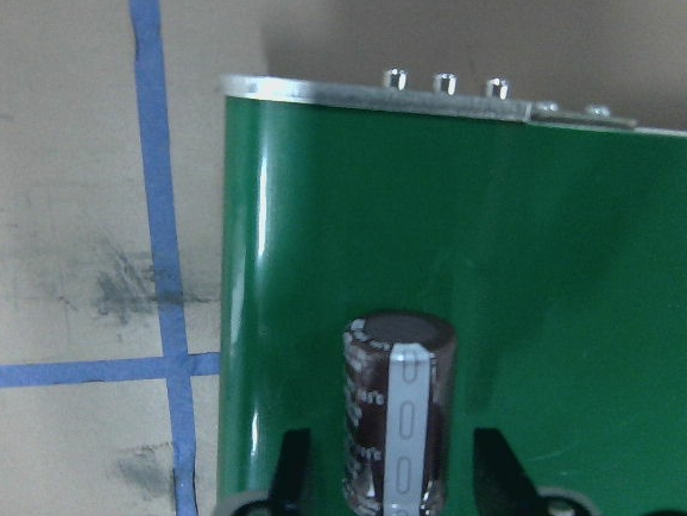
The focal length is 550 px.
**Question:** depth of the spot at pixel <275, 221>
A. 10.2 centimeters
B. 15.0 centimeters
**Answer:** B.

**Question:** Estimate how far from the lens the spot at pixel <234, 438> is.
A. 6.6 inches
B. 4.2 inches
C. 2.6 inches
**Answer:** A.

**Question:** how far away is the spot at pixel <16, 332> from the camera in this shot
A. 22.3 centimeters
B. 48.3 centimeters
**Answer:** A.

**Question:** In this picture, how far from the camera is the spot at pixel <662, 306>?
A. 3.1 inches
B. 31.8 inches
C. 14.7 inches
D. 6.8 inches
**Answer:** D.

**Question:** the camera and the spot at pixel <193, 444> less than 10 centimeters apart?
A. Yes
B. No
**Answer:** B.

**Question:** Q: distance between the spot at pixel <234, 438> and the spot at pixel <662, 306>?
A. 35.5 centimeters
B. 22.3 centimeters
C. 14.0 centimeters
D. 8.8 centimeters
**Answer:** C.

